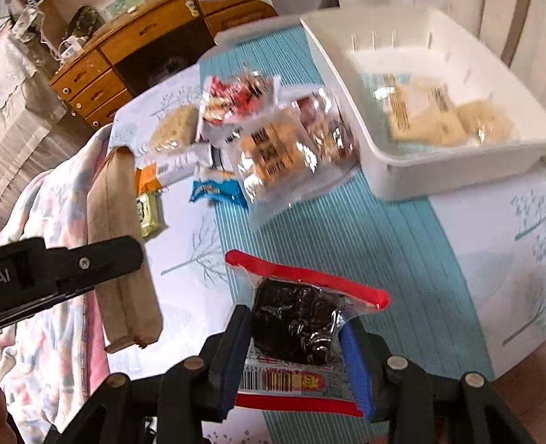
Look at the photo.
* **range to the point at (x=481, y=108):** 24.4 centimetres
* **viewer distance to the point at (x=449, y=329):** 19.5 centimetres
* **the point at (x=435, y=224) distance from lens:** 23.9 centimetres
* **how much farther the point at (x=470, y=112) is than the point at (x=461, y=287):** 4.2 centimetres
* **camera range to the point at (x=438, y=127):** 25.0 centimetres
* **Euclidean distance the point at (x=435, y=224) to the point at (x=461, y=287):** 7.0 centimetres
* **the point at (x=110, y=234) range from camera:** 13.3 centimetres
